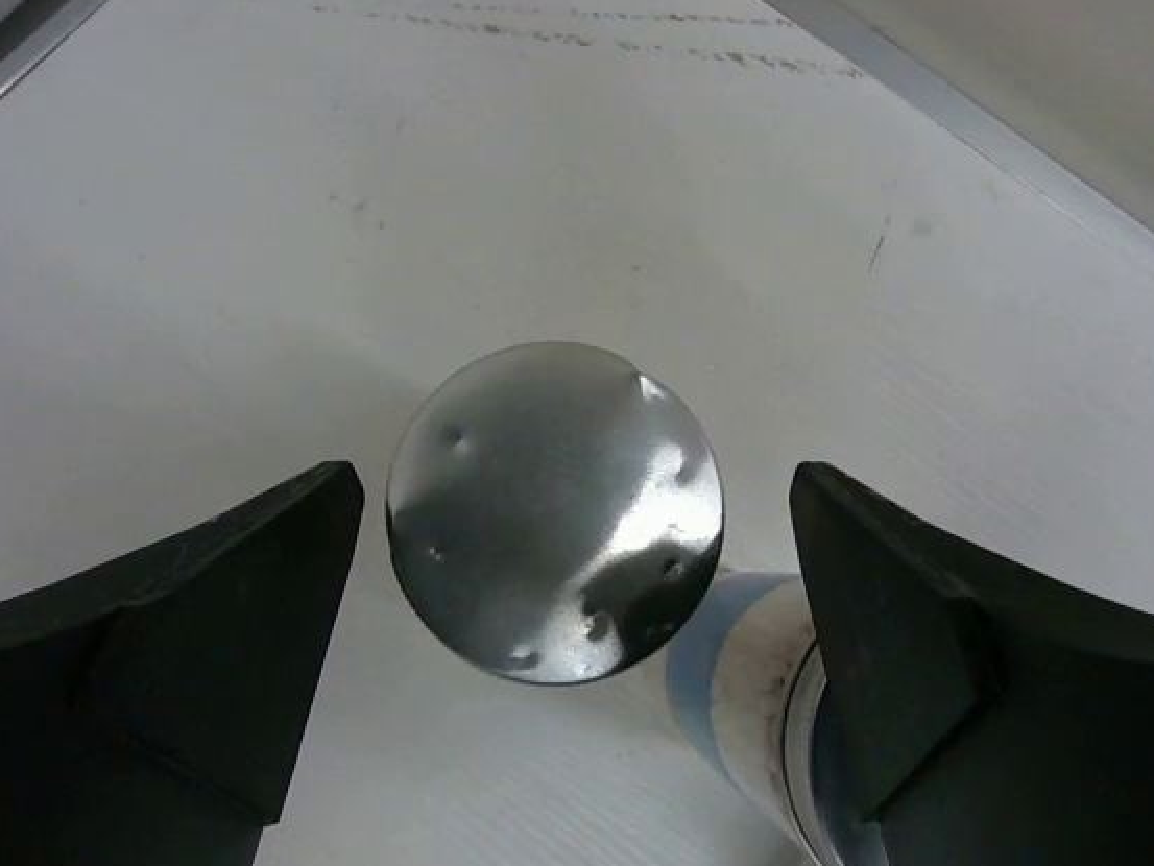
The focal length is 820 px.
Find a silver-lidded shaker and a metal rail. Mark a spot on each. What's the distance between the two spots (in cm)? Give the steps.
Silver-lidded shaker: pixel (556, 512), depth ≈ 13.4 cm
Metal rail: pixel (948, 88), depth ≈ 34.9 cm
Offset across the image ≈ 21.8 cm
Depth offset = 34.9 − 13.4 = 21.5 cm
Distance = √(offset across the image² + depth offset²) = √(21.8² + 21.5²) = 30.6 cm
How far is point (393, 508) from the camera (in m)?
0.134
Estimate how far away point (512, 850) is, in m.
0.257
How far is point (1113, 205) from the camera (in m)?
0.349
